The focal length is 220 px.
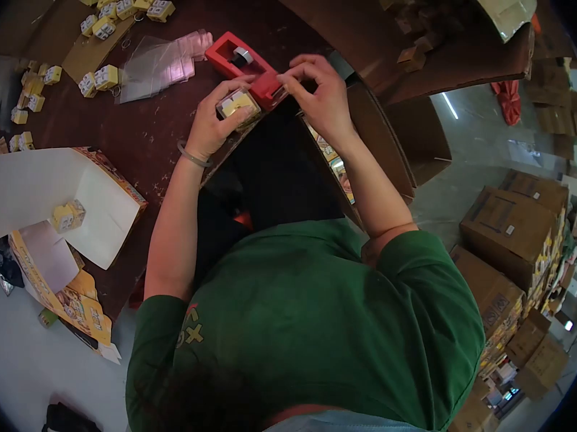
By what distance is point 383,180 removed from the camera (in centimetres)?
32.1

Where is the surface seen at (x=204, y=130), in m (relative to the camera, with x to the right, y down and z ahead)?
(-0.118, -0.121, 0.281)

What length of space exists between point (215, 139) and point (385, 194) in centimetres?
26.9

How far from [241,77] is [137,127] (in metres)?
0.240

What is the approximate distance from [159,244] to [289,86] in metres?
0.298

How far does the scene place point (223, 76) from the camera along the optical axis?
33.2 cm

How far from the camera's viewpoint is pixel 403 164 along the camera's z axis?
61.5 cm

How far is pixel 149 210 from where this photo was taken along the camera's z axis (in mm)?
396

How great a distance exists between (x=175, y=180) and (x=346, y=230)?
0.357 meters

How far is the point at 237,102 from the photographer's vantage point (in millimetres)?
286

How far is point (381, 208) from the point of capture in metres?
0.332

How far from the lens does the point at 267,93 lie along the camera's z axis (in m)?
0.300

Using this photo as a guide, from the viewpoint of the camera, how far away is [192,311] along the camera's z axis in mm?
228

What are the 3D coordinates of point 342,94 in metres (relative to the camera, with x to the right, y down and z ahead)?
(0.071, -0.158, 0.252)

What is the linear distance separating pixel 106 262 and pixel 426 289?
58.2cm

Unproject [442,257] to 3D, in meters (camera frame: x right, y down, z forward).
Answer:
(0.207, 0.057, 0.242)

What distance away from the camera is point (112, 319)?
0.459 metres
